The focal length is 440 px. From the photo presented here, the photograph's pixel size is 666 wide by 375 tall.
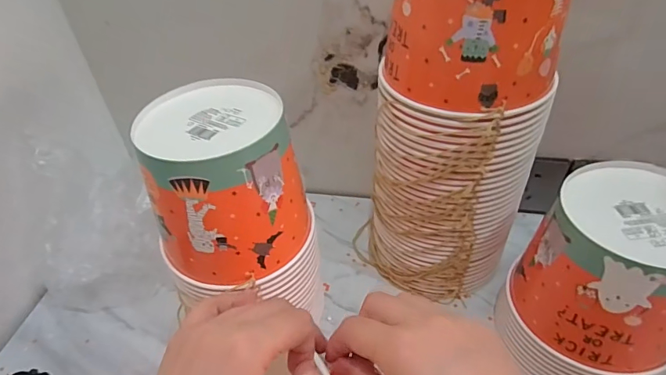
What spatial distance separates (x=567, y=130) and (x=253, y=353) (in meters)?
0.511

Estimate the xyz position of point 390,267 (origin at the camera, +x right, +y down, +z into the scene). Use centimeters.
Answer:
(7.3, 10.3, 56.1)

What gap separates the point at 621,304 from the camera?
1.206ft

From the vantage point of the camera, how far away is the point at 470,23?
0.348 meters

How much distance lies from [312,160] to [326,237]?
4.58 inches

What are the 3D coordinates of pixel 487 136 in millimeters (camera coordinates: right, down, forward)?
(131, -42, 390)

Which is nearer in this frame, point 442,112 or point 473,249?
point 442,112

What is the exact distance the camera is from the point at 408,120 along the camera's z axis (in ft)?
1.366

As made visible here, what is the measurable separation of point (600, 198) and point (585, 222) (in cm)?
4.3

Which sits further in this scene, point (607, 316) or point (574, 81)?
point (574, 81)

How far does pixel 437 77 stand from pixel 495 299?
0.302 meters

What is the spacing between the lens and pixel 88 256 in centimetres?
55.0

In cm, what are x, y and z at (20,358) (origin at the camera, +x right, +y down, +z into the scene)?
(-38.5, 21.1, 50.3)

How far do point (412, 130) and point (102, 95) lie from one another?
0.467 meters

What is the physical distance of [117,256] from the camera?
0.544 m

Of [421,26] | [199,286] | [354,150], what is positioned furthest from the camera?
[354,150]

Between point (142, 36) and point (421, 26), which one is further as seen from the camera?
point (142, 36)

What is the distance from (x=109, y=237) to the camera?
0.526 meters

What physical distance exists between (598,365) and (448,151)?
0.239m

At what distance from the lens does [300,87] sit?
59.9 centimetres

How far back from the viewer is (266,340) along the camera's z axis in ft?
0.771

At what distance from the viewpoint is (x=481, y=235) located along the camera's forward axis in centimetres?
48.4

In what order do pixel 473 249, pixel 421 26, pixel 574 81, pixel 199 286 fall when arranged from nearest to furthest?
pixel 421 26, pixel 199 286, pixel 473 249, pixel 574 81
